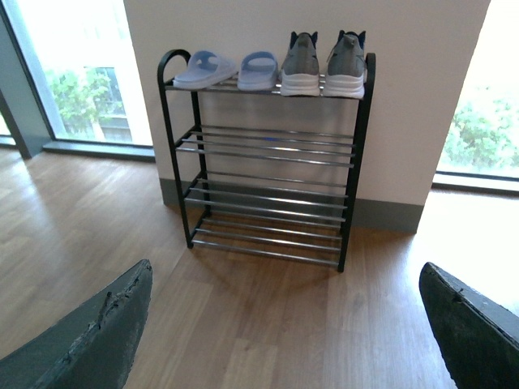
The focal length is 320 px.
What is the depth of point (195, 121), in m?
1.089
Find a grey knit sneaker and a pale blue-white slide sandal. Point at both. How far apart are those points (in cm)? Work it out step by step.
Grey knit sneaker: at (346, 64), depth ≈ 67.3 cm
Pale blue-white slide sandal: at (209, 68), depth ≈ 80.9 cm
Difference in the image plane ≈ 31.1 cm
Depth difference = 80.9 - 67.3 = 13.6 cm
Total distance = √(difference in the image plane² + depth difference²) = √(31.1² + 13.6²) = 33.9 cm
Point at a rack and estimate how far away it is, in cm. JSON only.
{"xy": [269, 224], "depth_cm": 115.1}
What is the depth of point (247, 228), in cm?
114.4
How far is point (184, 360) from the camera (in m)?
0.760
